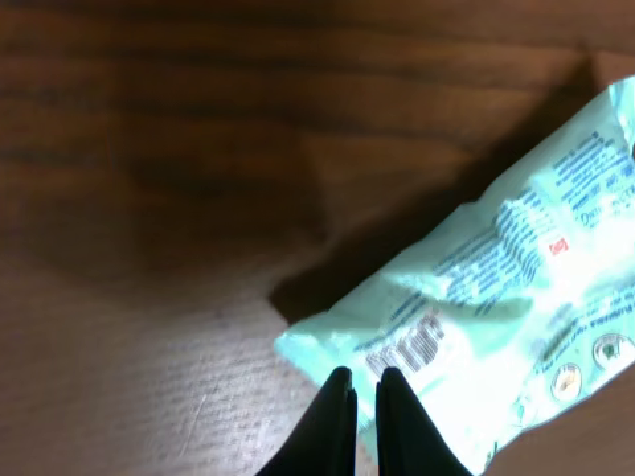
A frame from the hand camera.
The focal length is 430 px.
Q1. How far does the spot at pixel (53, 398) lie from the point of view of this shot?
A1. Approximately 12.6 centimetres.

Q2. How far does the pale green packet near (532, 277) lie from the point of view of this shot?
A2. Approximately 12.0 centimetres.

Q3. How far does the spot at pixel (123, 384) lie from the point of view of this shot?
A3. Approximately 12.9 centimetres.

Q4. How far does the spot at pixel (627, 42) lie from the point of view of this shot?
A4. Approximately 13.6 centimetres.

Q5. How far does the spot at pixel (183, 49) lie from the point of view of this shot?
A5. Approximately 11.6 centimetres.

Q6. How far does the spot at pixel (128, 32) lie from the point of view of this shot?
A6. Approximately 11.3 centimetres.

